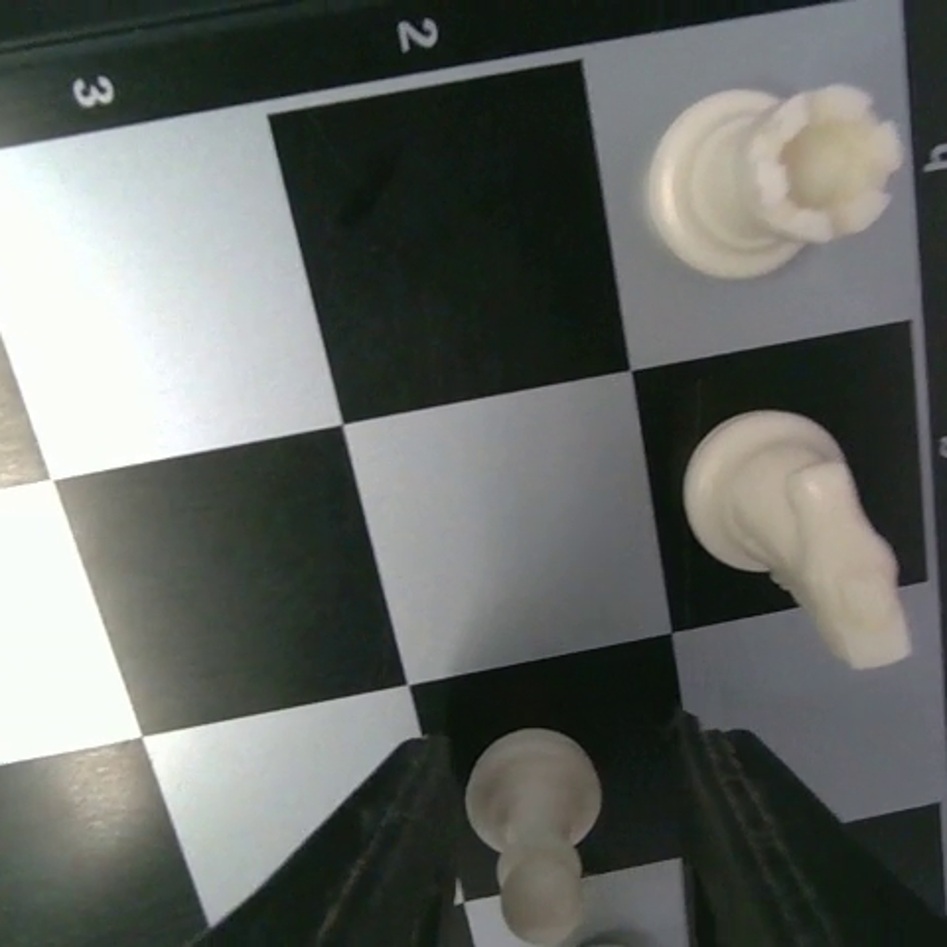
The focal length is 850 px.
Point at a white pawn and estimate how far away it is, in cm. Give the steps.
Position in the image: (529, 794)
Opposite edges: (472, 827), (579, 843)
Span in the image = sqrt((579 - 472)^2 + (843 - 827)^2) = 108 px
Real span ≈ 1.3 cm
Distance from the camera = focal length * real span / span in the image = 850 * 1.3 / 108 = 10.2 cm
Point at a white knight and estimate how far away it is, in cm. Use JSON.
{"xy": [805, 521], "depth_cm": 7.3}
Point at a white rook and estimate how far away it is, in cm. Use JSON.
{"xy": [764, 176], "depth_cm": 6.2}
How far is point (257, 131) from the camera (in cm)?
8.3
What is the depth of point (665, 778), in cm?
10.6
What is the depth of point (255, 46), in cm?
8.1
